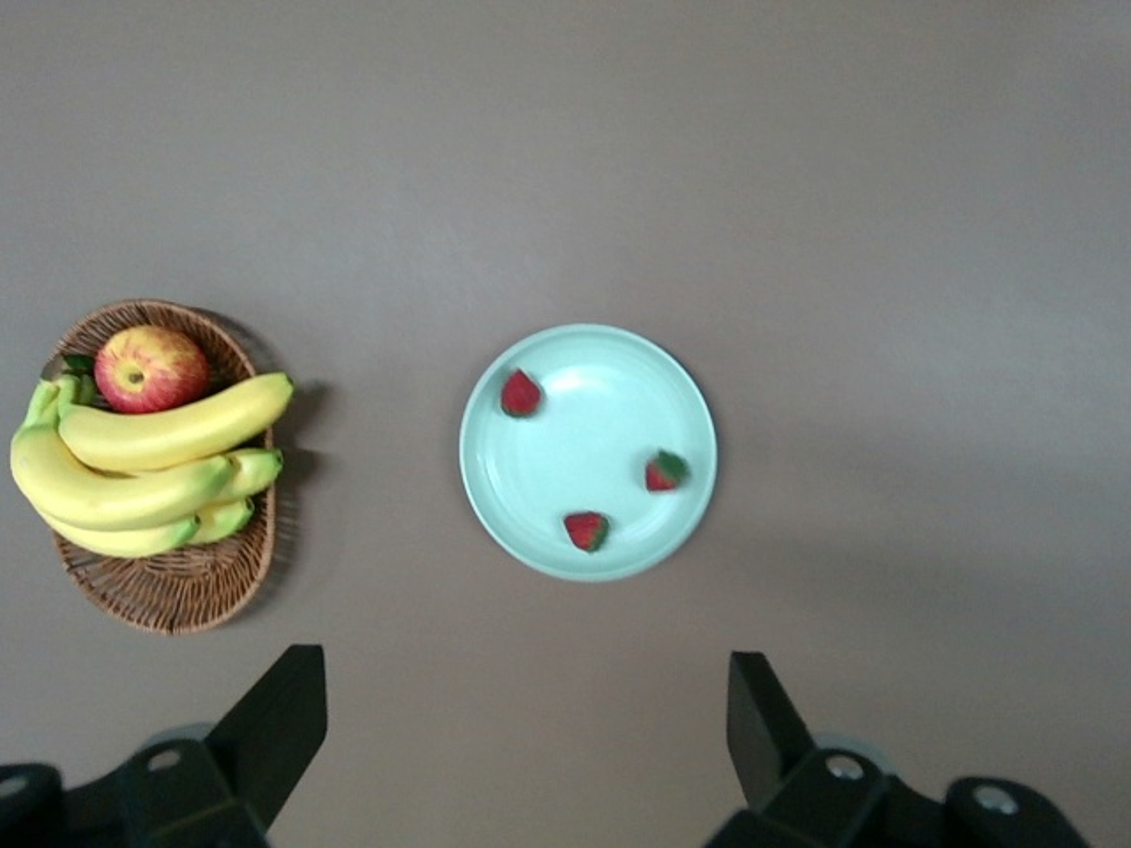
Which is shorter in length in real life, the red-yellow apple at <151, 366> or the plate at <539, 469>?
the red-yellow apple
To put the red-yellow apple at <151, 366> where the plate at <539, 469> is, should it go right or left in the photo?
right
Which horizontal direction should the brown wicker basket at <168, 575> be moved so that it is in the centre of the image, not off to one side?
right
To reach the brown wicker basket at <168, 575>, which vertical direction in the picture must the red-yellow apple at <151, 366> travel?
down
